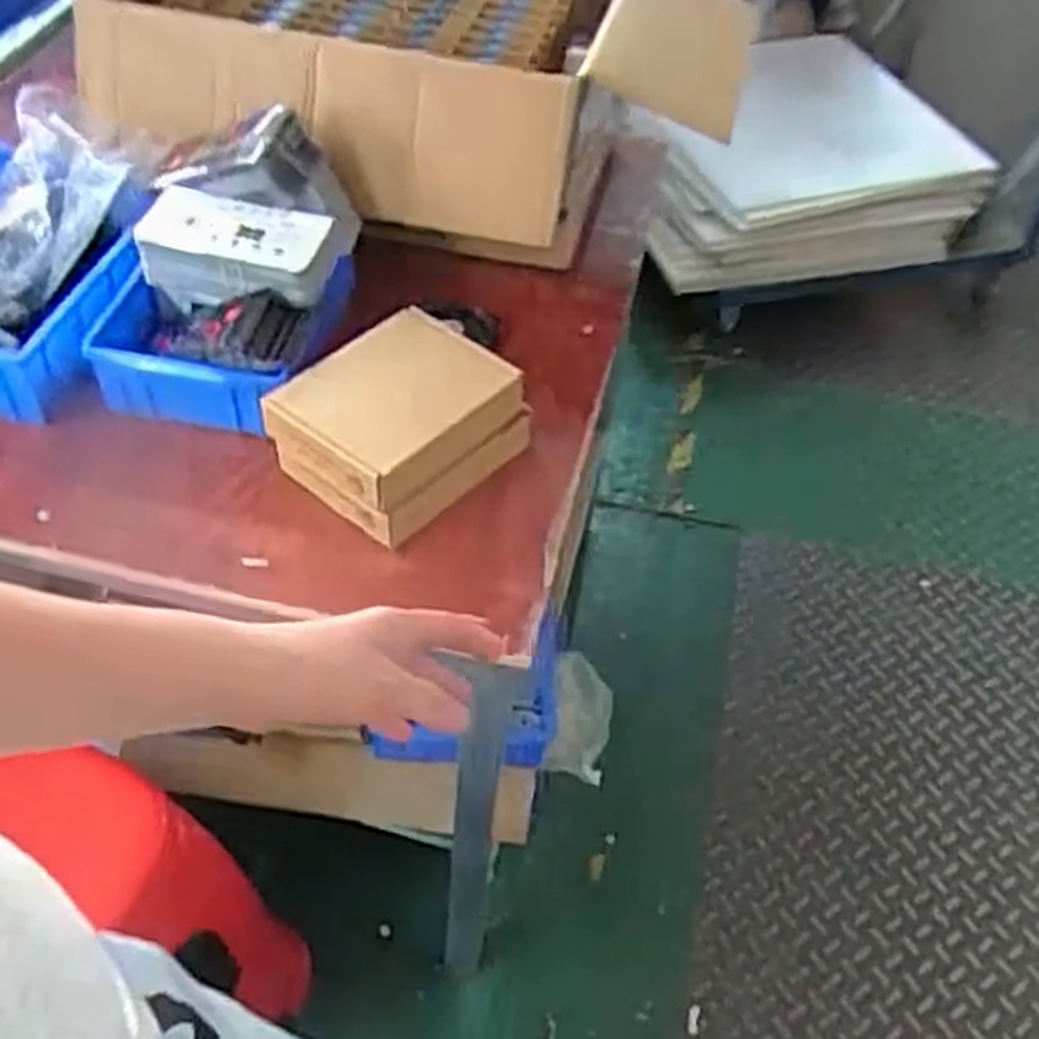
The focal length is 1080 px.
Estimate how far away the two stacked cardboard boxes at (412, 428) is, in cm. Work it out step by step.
Endpoints: (304, 490), (489, 349)
Real size ≈ 19.3 cm
Apparent size = √((489 − 304)² + (490 − 349)²) = 233 px
Distance = focal length × real size ÷ apparent size = 1080 × 19.3 ÷ 233 = 89.5 cm
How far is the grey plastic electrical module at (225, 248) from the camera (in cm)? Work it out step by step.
Endpoints: (133, 230), (333, 271)
Real size ≈ 17.8 cm
Apparent size = √((333 − 133)² + (271 − 230)²) = 204 px
Distance = focal length × real size ÷ apparent size = 1080 × 17.8 ÷ 204 = 94.2 cm
